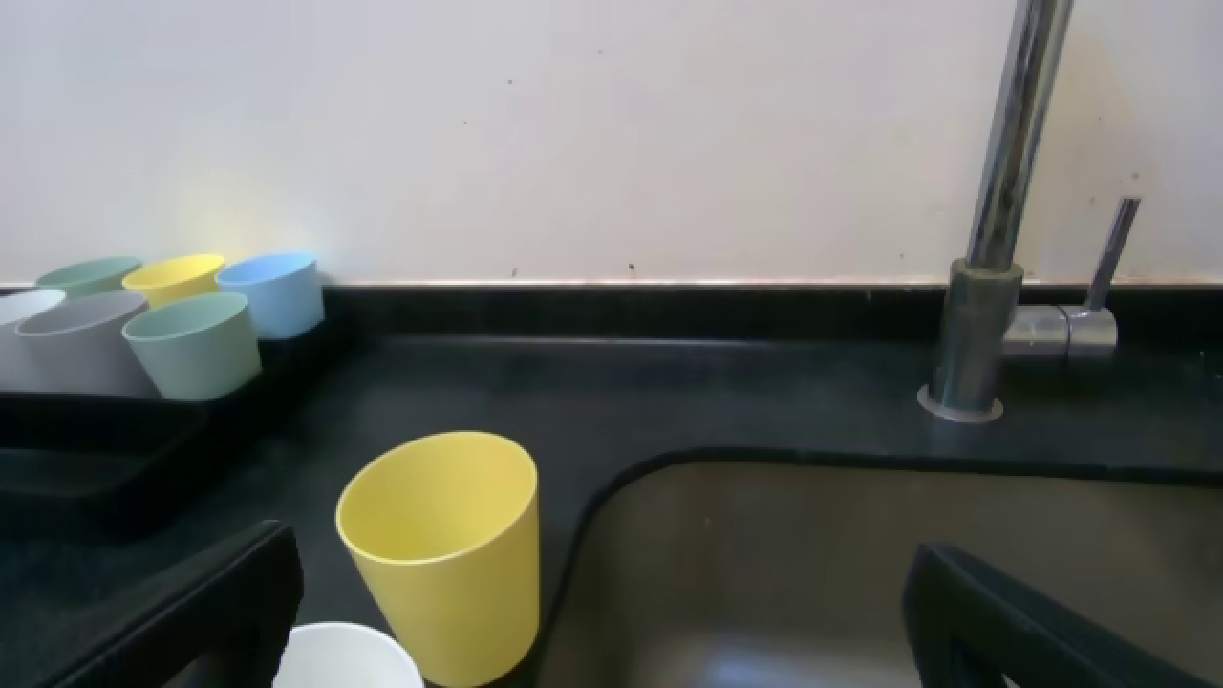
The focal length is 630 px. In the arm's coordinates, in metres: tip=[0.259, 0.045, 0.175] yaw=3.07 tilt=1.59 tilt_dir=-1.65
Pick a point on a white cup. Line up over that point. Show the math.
White cup: at (344, 662)
Going straight down, the gripper lands: below the image
Error right in the image: about -0.090 m
Error up in the image: about 0.049 m
Image right, in the arm's axes = (cos(yaw), sin(yaw)) = (cos(3.07), sin(3.07)) = (-0.997, 0.072)
Image up, in the arm's axes = (-sin(yaw), cos(yaw)) = (-0.072, -0.997)
Move = error right * image right + error up * image up = -0.090 * (-0.997, 0.072) + 0.049 * (-0.072, -0.997) = (0.086, -0.055) m
Goal = tip + move = (0.259, 0.045) + (0.086, -0.055) = (0.345, -0.010) m
Length of the move = sqrt(0.086^2 + (-0.055)^2) = 0.102 m
Lined up before moving (within 0.02 m)? 0.102 >= 0.02, so no
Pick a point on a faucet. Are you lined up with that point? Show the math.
Faucet: at (992, 230)
Going straight down, the gripper lands: below the image
Error right in the image: about 0.205 m
Error up in the image: about 0.268 m
Image right, in the arm's axes = (cos(yaw), sin(yaw)) = (cos(3.07), sin(3.07)) = (-0.997, 0.072)
Image up, in the arm's axes = (-sin(yaw), cos(yaw)) = (-0.072, -0.997)
Move = error right * image right + error up * image up = 0.205 * (-0.997, 0.072) + 0.268 * (-0.072, -0.997) = (-0.224, -0.252) m
Goal = tip + move = (0.259, 0.045) + (-0.224, -0.252) = (0.035, -0.207) m
Length of the move = sqrt((-0.224)^2 + (-0.252)^2) = 0.337 m
Lined up (within 0.02 m)? 0.337 >= 0.02, so no
